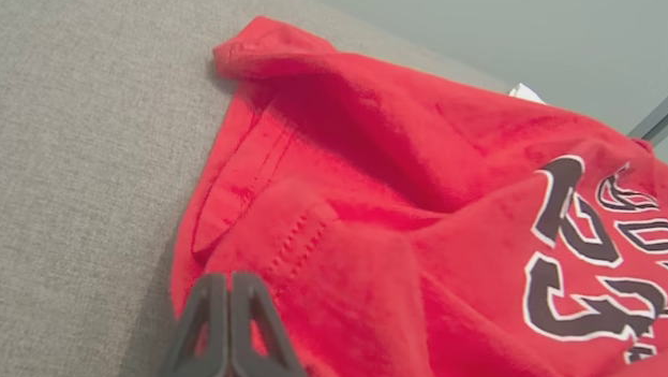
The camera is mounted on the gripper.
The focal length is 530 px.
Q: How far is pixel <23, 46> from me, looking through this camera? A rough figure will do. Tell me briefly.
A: The camera sees pixel <23, 46> at a depth of 203 millimeters.
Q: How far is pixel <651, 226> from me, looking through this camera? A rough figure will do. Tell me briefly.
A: The camera sees pixel <651, 226> at a depth of 304 millimeters.
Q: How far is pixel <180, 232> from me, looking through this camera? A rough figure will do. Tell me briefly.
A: The camera sees pixel <180, 232> at a depth of 168 millimeters.
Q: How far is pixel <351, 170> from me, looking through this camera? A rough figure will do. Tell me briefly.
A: The camera sees pixel <351, 170> at a depth of 240 millimeters.
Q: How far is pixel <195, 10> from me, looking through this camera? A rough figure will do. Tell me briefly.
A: The camera sees pixel <195, 10> at a depth of 294 millimeters.
